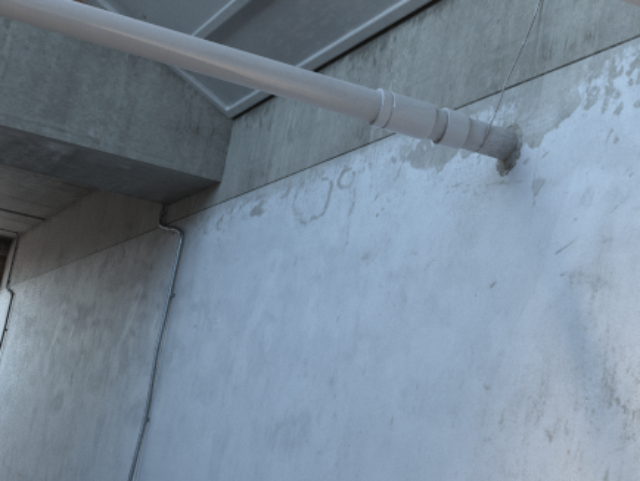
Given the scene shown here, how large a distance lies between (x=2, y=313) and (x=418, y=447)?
1049 cm

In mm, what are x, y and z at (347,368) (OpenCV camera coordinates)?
(98, 461, 4743)

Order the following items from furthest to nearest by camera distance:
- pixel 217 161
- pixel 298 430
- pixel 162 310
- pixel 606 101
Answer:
pixel 162 310 → pixel 217 161 → pixel 298 430 → pixel 606 101

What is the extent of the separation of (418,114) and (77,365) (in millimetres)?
6101

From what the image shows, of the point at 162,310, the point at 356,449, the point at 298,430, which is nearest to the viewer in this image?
the point at 356,449

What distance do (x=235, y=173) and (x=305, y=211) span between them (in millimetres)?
1241

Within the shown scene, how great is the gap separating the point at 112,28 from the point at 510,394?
1473 millimetres

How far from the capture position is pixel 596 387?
3.24 meters

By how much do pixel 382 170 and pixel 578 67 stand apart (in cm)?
130

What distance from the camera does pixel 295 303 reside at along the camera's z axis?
5411mm

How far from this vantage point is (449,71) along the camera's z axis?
451cm

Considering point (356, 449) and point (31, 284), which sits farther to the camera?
point (31, 284)

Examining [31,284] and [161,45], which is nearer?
[161,45]

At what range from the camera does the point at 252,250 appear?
613 centimetres

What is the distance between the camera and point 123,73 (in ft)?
22.3

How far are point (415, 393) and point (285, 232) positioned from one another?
1718 millimetres

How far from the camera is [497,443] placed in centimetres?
362

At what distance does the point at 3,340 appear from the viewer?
1330cm

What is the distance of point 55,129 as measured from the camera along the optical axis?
6630mm

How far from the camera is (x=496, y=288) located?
3836 millimetres

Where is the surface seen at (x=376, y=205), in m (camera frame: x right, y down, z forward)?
(0.21, -0.13, 4.84)

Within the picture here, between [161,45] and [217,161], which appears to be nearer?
[161,45]

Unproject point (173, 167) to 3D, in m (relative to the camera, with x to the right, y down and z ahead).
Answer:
(-0.77, -0.38, 6.84)
